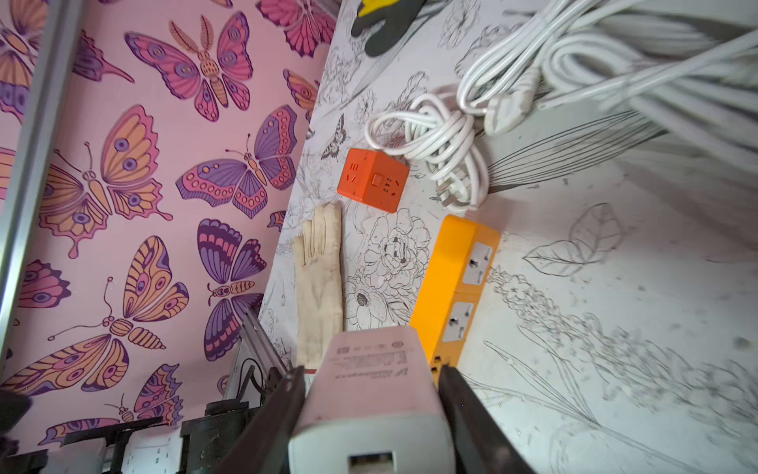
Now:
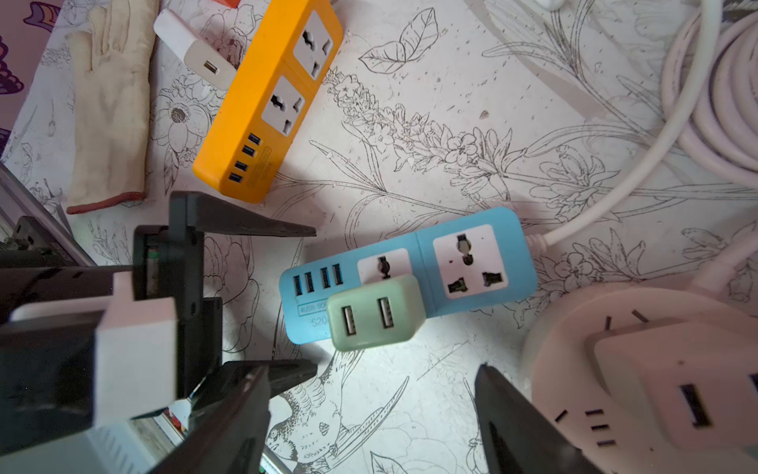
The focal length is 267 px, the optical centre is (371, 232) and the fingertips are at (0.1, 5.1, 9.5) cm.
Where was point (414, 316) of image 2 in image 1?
out of view
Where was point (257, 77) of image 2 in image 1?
[437, 308]
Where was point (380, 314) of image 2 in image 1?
out of view
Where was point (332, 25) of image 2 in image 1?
[490, 238]
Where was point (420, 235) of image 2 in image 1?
out of view
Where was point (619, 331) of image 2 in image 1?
out of view
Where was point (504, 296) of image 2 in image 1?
out of view
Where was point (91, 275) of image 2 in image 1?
out of view
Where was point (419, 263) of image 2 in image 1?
out of view
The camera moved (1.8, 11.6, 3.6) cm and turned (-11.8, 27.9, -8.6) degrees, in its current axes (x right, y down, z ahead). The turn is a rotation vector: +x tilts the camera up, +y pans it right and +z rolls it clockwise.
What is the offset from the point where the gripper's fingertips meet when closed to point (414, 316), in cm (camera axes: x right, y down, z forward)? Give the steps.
Same point in image 1: out of view, so can't triangulate
Depth ≈ 12.3 cm
Right of the camera ≈ 2.0 cm
Down from the camera ≈ 3.6 cm
From the fingertips = (right, down, depth) − fingertips = (2.0, 3.6, 12.3) − (0.1, 5.1, 9.5) = (1.9, -1.5, 2.8) cm
Between the fingers? no
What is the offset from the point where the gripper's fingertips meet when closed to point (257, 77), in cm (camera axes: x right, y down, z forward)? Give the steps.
Same point in image 1: (437, 308)
Lens distortion: small, but non-square pixels can throw off triangulation
Depth ≈ 19.3 cm
Right of the camera ≈ -8.3 cm
Down from the camera ≈ -10.4 cm
From the fingertips = (right, down, depth) − fingertips = (-8.3, -10.4, 19.3) − (0.1, 5.1, 9.5) = (-8.4, -15.5, 9.8) cm
Between the fingers? no
